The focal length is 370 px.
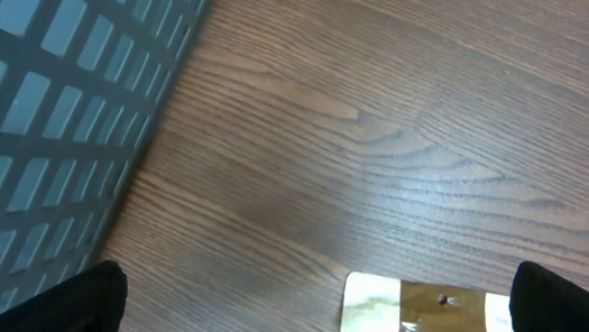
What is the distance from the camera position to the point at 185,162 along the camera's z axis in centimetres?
31.4

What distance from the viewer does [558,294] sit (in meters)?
0.073

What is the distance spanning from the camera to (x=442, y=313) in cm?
28.2

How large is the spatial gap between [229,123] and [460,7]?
22.4 centimetres

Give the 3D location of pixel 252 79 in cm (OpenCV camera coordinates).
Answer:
(-3.5, -7.5, 31.3)

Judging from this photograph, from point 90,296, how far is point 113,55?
17.2cm

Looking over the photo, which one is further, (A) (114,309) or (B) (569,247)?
(B) (569,247)

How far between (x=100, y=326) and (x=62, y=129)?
14.7 cm

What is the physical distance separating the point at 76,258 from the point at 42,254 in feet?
0.158

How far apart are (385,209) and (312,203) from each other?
60 millimetres

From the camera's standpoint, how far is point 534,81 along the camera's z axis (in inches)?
11.65

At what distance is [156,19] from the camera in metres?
0.238

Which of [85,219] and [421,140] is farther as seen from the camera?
[421,140]

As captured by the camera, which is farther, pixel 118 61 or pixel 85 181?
pixel 85 181

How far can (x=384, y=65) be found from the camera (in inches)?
12.05

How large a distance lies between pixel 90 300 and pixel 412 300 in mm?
262

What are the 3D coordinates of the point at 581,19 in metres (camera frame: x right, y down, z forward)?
(0.249, -0.127, 0.296)

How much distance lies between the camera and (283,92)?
12.24 inches

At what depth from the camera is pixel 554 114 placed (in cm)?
29.3

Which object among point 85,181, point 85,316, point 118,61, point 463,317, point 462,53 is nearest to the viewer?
point 85,316

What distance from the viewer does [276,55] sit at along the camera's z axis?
1.026 feet

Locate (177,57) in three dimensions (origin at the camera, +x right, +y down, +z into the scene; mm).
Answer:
(-93, -87, 294)

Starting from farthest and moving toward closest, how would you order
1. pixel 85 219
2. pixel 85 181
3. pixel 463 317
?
pixel 463 317 > pixel 85 219 > pixel 85 181
